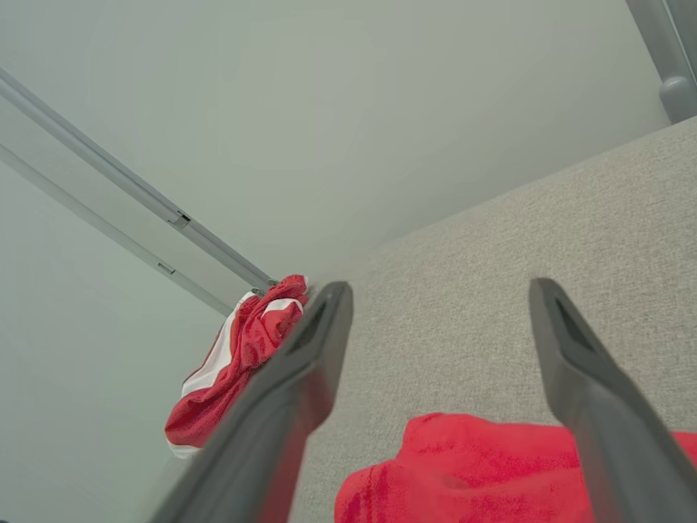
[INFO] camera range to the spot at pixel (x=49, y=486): 73.5 centimetres
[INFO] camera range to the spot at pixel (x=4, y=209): 84.7 centimetres
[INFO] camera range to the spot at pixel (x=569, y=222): 29.3 centimetres
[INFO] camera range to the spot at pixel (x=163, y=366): 91.6 centimetres
